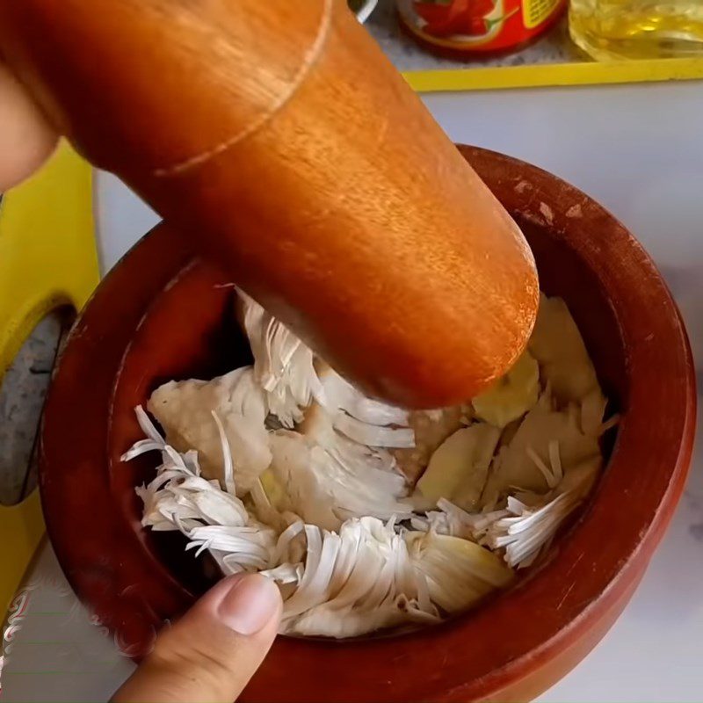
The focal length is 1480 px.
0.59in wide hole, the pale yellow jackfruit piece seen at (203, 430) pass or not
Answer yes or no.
no
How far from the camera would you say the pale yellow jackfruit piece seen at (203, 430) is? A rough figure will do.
roughly 15in
